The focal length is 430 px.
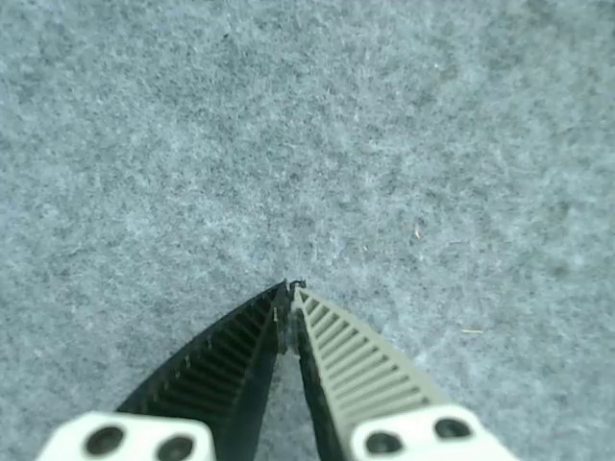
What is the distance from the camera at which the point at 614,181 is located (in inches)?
4.63

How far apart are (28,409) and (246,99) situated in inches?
4.78

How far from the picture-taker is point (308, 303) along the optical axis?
114mm

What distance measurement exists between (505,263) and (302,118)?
70 millimetres

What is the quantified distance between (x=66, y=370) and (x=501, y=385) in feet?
0.439

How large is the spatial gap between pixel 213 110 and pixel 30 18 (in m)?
0.059

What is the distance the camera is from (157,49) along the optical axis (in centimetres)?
12.2

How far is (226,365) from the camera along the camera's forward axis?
3.69 inches

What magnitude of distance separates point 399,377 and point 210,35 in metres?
0.100

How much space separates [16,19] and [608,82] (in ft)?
0.537

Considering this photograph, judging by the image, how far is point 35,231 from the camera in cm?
13.2

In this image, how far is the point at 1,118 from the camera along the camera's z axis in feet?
0.420

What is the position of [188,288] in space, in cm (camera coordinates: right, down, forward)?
(-3.6, 1.8, 13.1)

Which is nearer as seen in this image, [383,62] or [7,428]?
[383,62]

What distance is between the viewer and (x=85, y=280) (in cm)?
13.3

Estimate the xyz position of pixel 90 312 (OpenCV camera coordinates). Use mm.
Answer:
(-67, 25, 135)

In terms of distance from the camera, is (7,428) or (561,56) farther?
(7,428)

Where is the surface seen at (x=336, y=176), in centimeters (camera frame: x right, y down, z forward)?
(0.8, -1.5, 12.2)

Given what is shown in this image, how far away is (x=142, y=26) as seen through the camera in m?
0.121

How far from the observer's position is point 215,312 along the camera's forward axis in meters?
0.131
